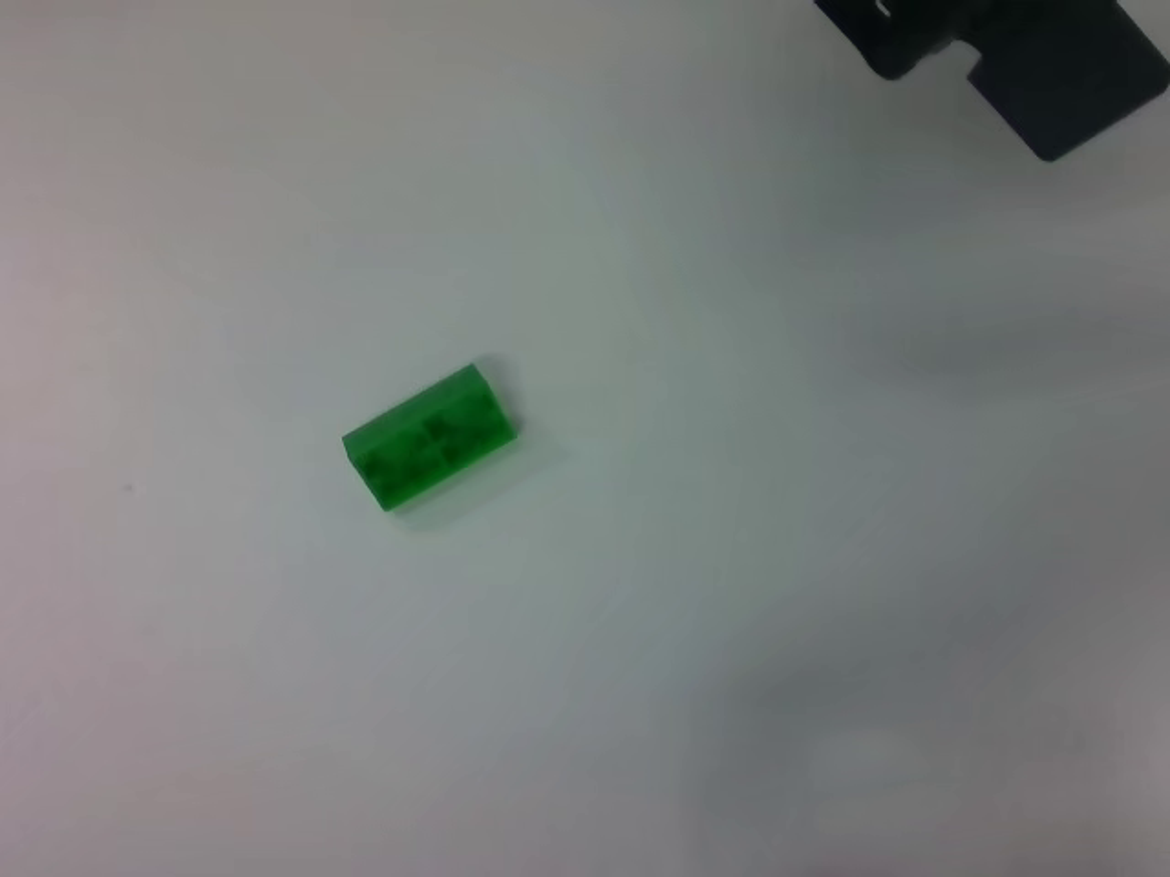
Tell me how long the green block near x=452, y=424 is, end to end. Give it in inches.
approximately 1.2 inches
